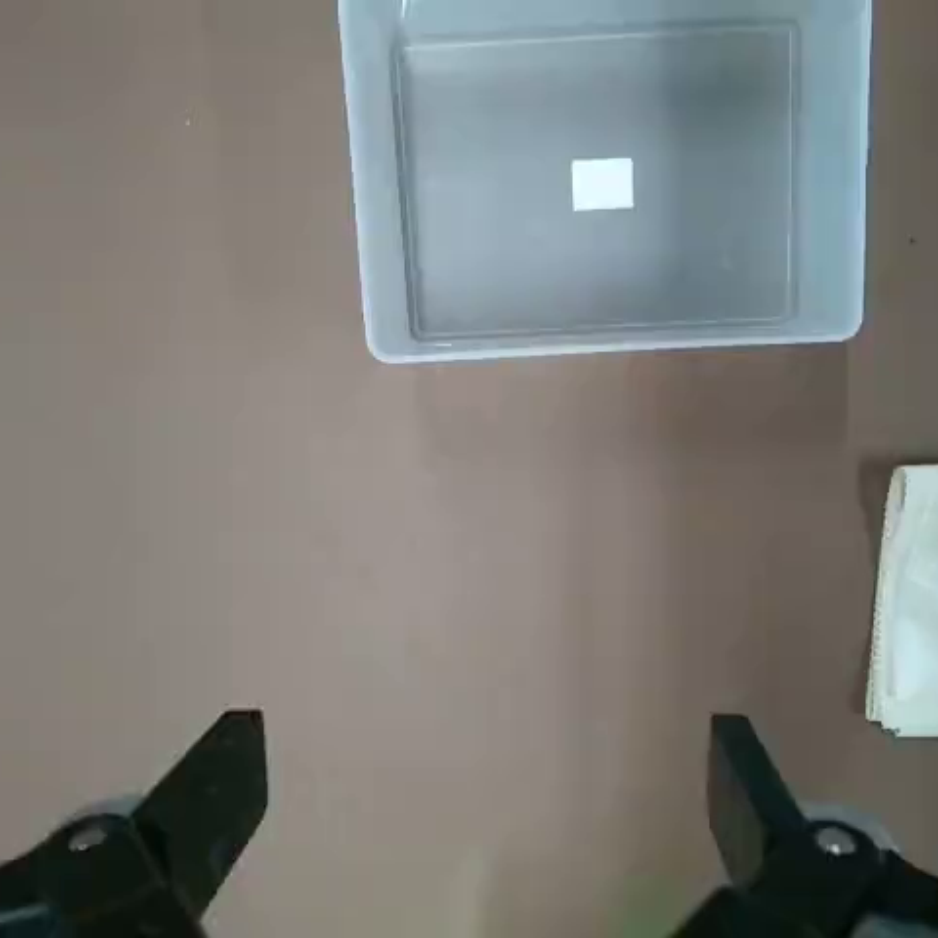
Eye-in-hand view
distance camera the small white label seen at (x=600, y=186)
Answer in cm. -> I'd say 56.9 cm.
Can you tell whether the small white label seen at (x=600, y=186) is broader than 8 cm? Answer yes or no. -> no
